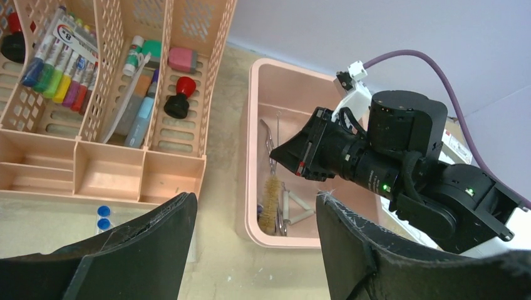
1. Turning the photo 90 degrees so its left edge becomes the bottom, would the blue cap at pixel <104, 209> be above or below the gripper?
Below
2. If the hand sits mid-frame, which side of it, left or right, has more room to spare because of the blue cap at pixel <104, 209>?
Right
